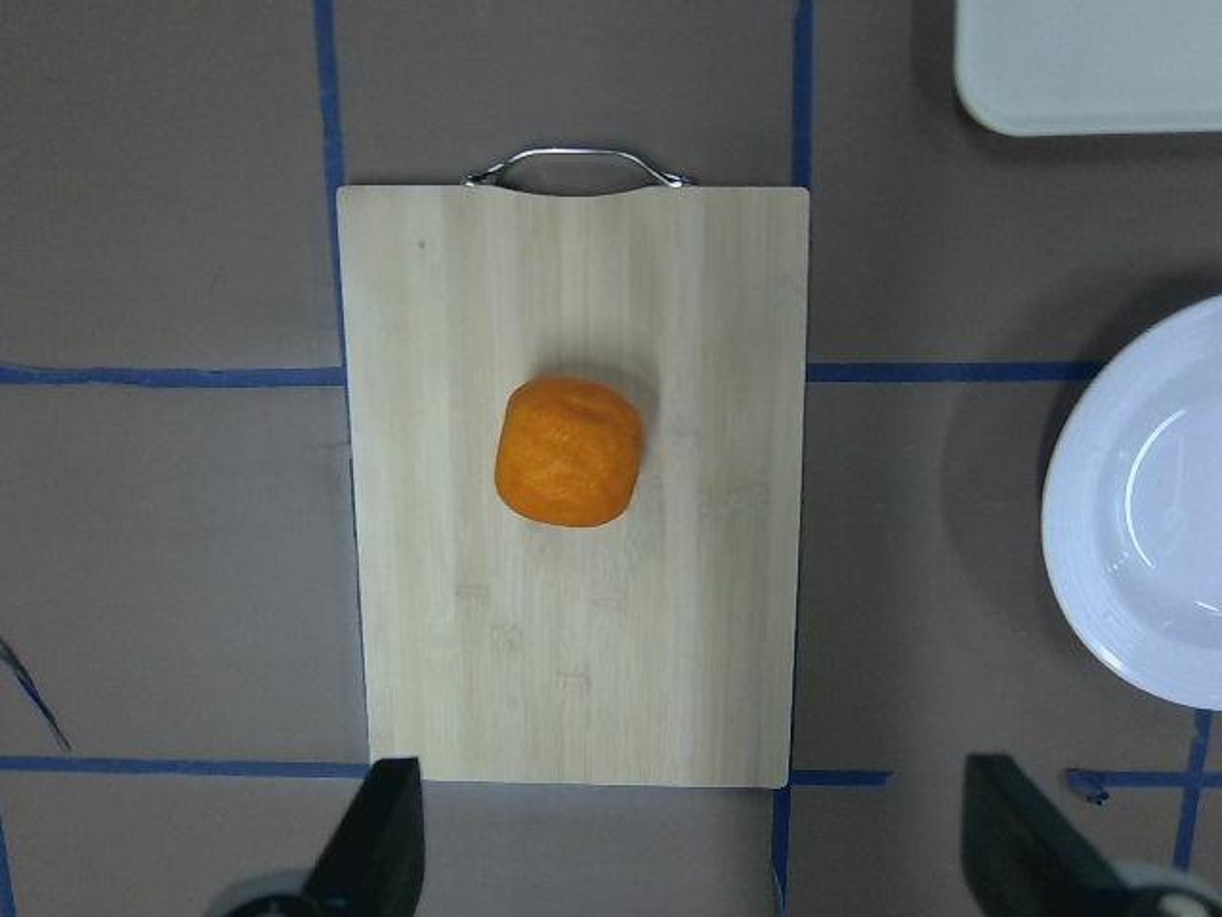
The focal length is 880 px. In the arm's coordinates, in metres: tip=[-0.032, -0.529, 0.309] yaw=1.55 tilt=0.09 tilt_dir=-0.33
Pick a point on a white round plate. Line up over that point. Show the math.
White round plate: at (1135, 472)
Going straight down, the gripper lands at: (655, 463)
Gap right in the image: about 0.239 m
Gap up in the image: about -0.003 m
Image right, in the arm's axes = (cos(yaw), sin(yaw)) = (cos(1.55), sin(1.55)) = (0.021, 1.000)
Image up, in the arm's axes = (-sin(yaw), cos(yaw)) = (-1.000, 0.021)
Move = gap right * image right + gap up * image up = 0.239 * (0.021, 1.000) + (-0.003) * (-1.000, 0.021) = (0.008, 0.239) m
New position = tip + move = (-0.032, -0.529) + (0.008, 0.239) = (-0.024, -0.290) m
Distance to move = sqrt(0.008^2 + 0.239^2) = 0.239 m
Lined up before the move (within 0.02 m)? 0.239 >= 0.02, so no
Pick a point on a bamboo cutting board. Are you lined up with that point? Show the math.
Bamboo cutting board: at (617, 650)
Going straight down, the gripper lands at: (655, 463)
Gap right in the image: about -0.021 m
Gap up in the image: about -0.102 m
Image right, in the arm's axes = (cos(yaw), sin(yaw)) = (cos(1.55), sin(1.55)) = (0.021, 1.000)
Image up, in the arm's axes = (-sin(yaw), cos(yaw)) = (-1.000, 0.021)
Move = gap right * image right + gap up * image up = -0.021 * (0.021, 1.000) + (-0.102) * (-1.000, 0.021) = (0.102, -0.023) m
New position = tip + move = (-0.032, -0.529) + (0.102, -0.023) = (0.070, -0.552) m
Distance to move = sqrt(0.102^2 + (-0.023)^2) = 0.105 m
Lined up (within 0.02 m)? 0.105 >= 0.02, so no
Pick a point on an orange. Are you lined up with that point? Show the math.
Orange: at (569, 434)
Going straight down, the gripper lands at: (655, 463)
Gap right in the image: about -0.040 m
Gap up in the image: about 0.024 m
Image right, in the arm's axes = (cos(yaw), sin(yaw)) = (cos(1.55), sin(1.55)) = (0.021, 1.000)
Image up, in the arm's axes = (-sin(yaw), cos(yaw)) = (-1.000, 0.021)
Move = gap right * image right + gap up * image up = -0.040 * (0.021, 1.000) + 0.024 * (-1.000, 0.021) = (-0.025, -0.039) m
New position = tip + move = (-0.032, -0.529) + (-0.025, -0.039) = (-0.057, -0.568) m
Distance to move = sqrt((-0.025)^2 + (-0.039)^2) = 0.046 m
Lined up (within 0.02 m)? 0.046 >= 0.02, so no
